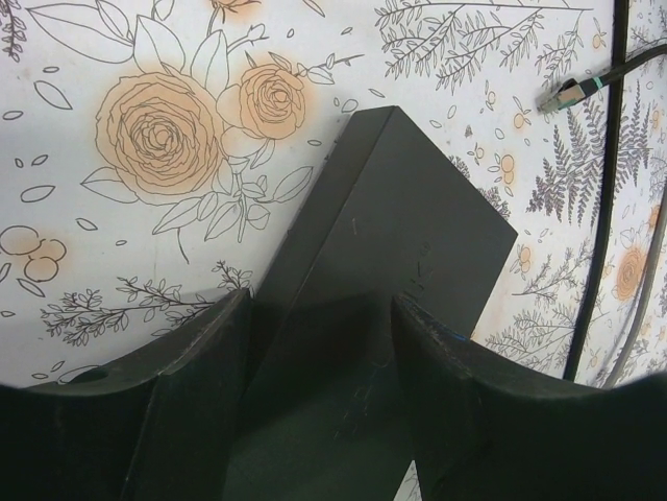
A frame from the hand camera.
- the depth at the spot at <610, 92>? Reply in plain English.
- Measured from the camera, the spot at <610, 92> is 10.5 inches away.
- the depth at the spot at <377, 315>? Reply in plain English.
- Measured from the camera, the spot at <377, 315> is 6.3 inches away.
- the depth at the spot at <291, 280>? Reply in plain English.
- Measured from the camera, the spot at <291, 280> is 5.6 inches away.
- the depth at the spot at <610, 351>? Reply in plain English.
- Measured from the camera, the spot at <610, 351> is 13.3 inches away.
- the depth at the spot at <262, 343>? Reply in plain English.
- Measured from the camera, the spot at <262, 343> is 5.5 inches away.
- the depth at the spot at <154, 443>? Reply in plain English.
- Measured from the camera, the spot at <154, 443> is 2.6 inches away.
